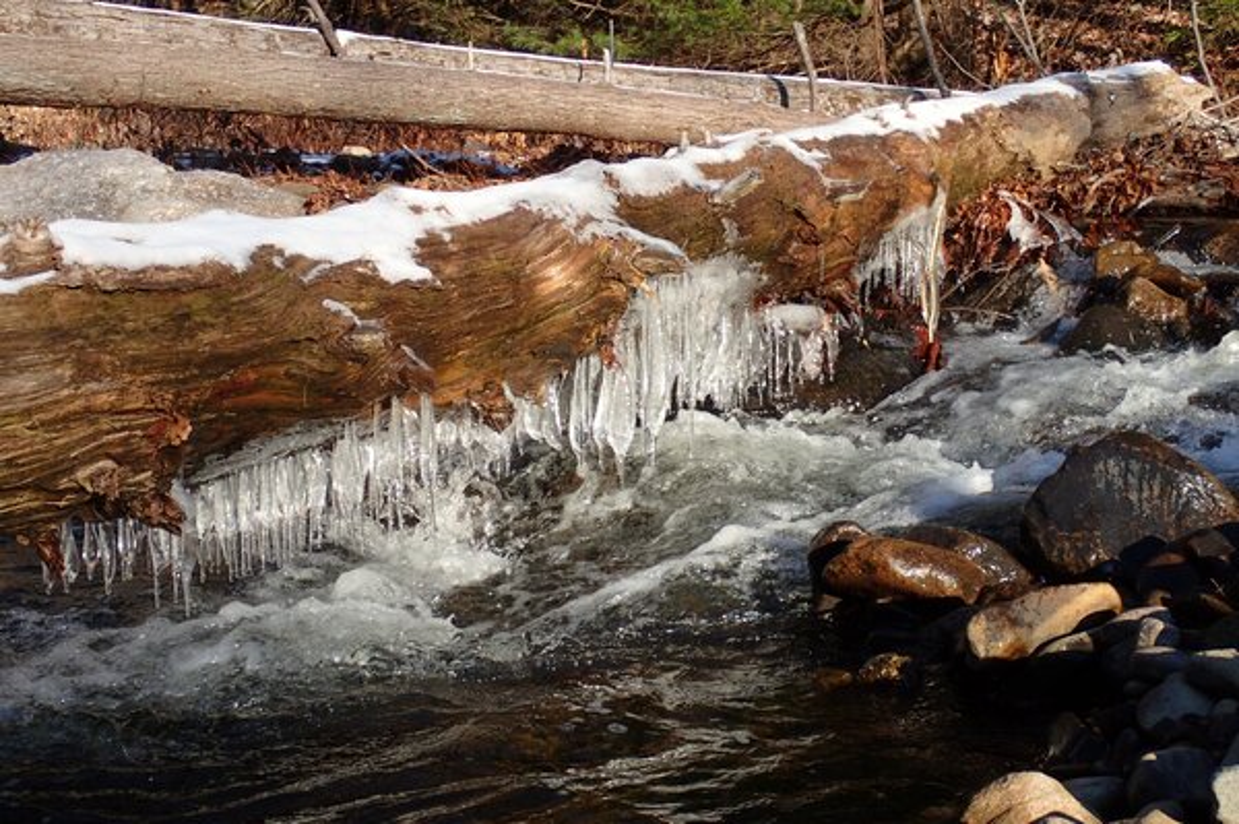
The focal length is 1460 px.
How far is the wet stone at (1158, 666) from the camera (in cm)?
507.0
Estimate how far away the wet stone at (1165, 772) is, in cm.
438.7
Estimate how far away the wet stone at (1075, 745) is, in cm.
501.6
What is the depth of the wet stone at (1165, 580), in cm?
591.4
